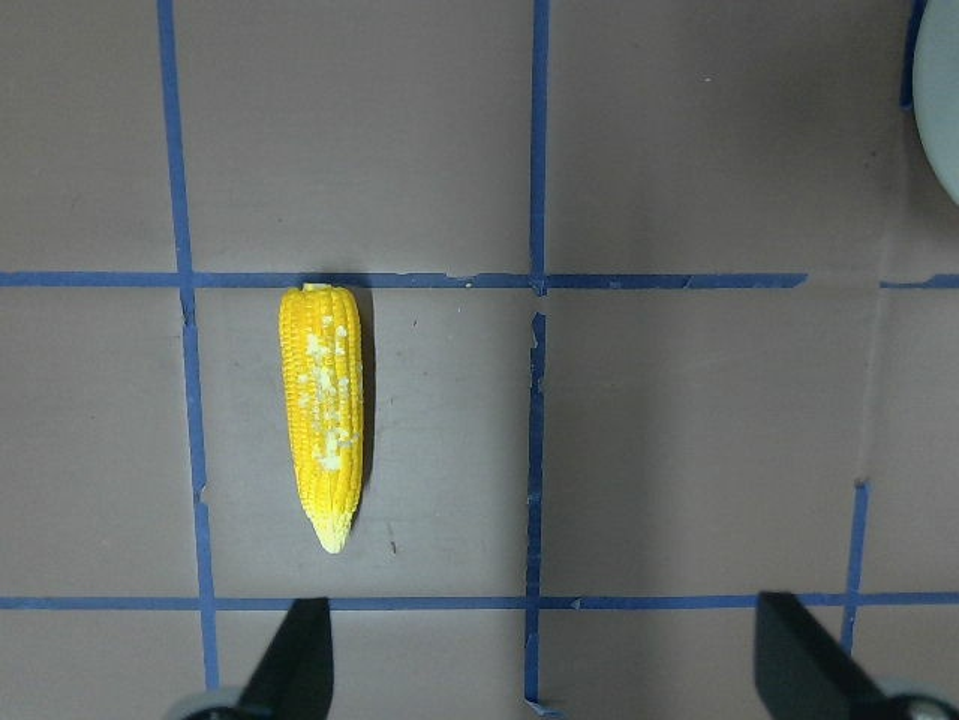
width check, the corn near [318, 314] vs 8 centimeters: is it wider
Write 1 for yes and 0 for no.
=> 0
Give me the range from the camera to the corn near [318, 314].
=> Seen from the camera, the corn near [318, 314] lies at a depth of 42.9 centimeters.
